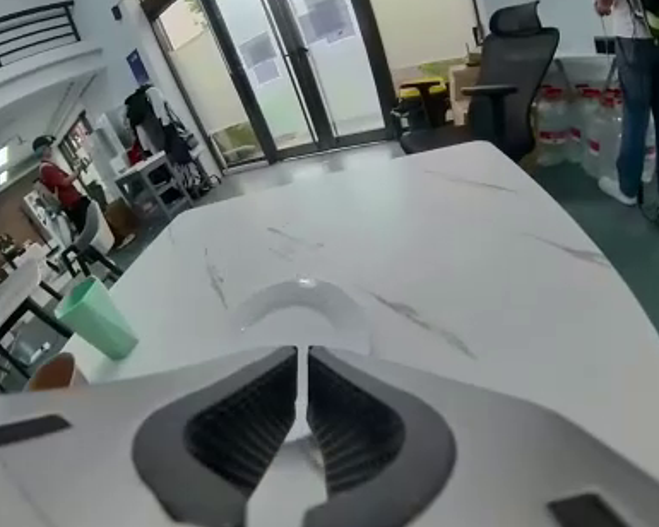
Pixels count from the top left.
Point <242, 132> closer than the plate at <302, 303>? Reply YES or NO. NO
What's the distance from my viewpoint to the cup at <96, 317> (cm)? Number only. 22.3
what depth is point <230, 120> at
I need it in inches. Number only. 112.9
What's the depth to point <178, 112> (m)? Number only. 2.646
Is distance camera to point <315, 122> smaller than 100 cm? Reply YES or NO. NO
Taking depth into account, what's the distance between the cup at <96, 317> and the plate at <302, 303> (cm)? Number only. 23.0
